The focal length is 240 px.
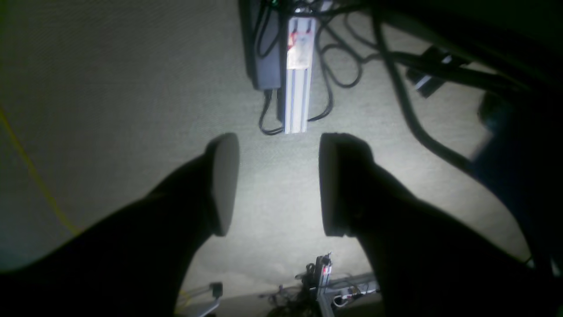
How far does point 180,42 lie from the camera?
61.3 cm

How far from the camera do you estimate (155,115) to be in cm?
71.5

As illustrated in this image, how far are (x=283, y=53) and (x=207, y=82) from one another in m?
0.235

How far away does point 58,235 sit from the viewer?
93.6cm

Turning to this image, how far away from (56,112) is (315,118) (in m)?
0.764

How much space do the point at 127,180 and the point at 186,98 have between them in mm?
391

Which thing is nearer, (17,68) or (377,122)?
(17,68)

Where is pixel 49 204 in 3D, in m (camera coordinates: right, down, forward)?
(-0.845, 0.154, 0.840)

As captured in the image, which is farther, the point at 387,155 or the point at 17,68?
the point at 387,155

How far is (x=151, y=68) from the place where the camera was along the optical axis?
2.086 feet

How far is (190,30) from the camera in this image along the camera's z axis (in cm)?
59.9

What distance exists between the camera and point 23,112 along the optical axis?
2.117ft

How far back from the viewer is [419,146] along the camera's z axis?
0.983m

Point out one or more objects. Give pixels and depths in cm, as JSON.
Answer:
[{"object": "aluminium rail", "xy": [299, 75], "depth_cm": 67.1}]

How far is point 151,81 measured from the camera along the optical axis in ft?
2.153

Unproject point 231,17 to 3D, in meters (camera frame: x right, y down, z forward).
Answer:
(-0.139, -0.361, 0.600)

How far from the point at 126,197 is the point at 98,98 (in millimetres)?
385
